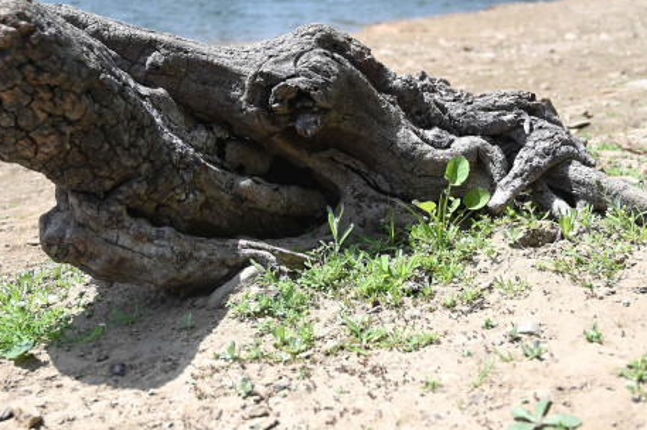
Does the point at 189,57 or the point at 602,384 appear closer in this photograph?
the point at 602,384

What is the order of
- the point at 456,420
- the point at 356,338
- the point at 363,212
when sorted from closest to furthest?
the point at 456,420
the point at 356,338
the point at 363,212

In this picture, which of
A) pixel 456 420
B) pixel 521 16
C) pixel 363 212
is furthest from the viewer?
pixel 521 16

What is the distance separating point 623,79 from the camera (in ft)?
33.6

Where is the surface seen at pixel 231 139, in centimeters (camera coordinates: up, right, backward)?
(44, -52, -462)

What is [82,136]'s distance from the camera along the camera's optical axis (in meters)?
3.80

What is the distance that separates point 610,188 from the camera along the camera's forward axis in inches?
189

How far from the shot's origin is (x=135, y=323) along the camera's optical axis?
14.1ft

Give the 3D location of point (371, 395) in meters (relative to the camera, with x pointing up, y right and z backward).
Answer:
(-0.72, 0.20, -3.38)

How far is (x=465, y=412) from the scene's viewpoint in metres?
3.19

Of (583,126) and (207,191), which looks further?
(583,126)

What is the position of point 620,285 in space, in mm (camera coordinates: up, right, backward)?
(-333, 1434, -3971)

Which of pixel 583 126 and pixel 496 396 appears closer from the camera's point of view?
pixel 496 396

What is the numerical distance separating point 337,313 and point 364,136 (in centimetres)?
115

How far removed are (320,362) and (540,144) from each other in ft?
7.01

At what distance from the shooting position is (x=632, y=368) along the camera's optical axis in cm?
324

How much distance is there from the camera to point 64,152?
12.4ft

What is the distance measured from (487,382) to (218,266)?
1603mm

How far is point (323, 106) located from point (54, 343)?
1.82 meters

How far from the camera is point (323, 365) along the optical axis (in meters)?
3.63

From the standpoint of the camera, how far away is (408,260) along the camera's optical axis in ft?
14.1

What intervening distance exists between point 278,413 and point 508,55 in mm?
10578

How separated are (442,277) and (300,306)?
2.42ft
